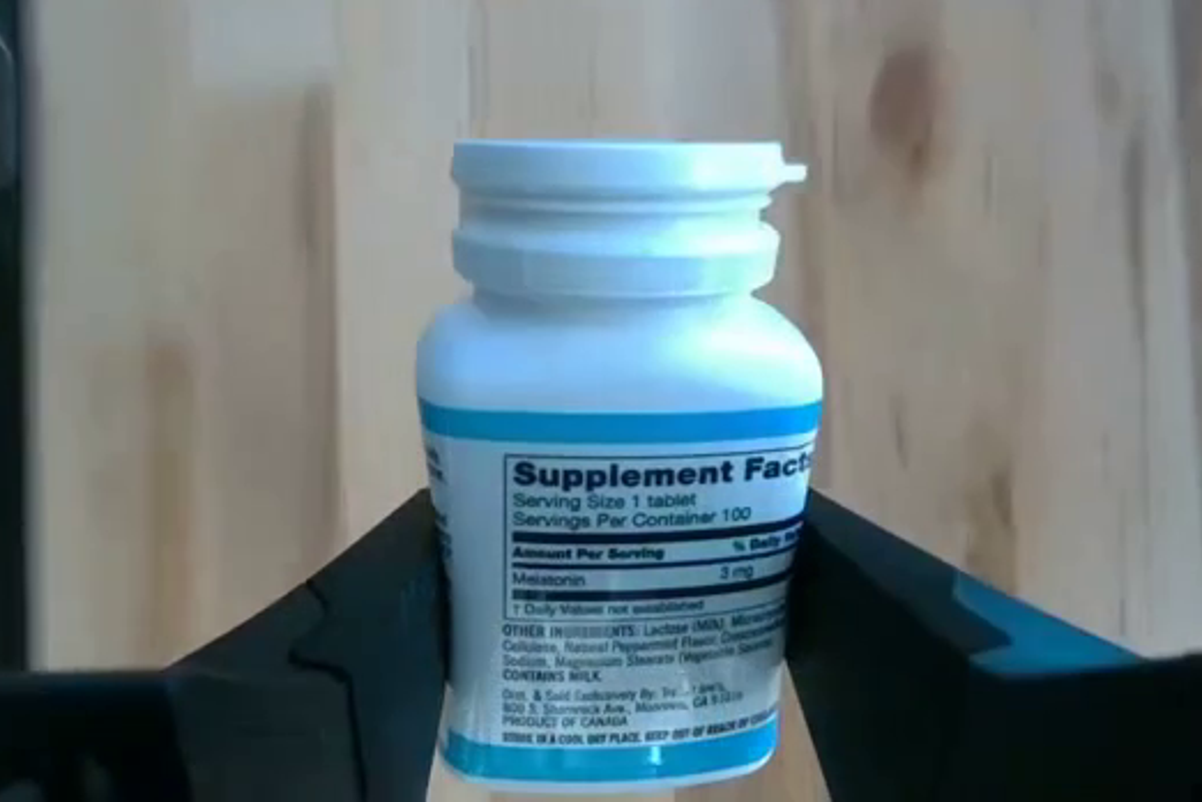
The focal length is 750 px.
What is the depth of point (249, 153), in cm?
20.9
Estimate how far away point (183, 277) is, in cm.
21.1
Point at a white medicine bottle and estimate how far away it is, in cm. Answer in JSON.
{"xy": [622, 383], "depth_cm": 8.0}
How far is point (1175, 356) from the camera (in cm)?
18.5
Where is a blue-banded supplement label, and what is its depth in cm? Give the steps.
Pixel: (622, 515)
Opposite edges: (452, 593), (786, 593)
Size in pixels = 786 - 452 = 334 px
Real size: about 4.0 cm
Depth = focal length * real size / size in pixels = 750 * 4.0 / 334 = 9.0 cm
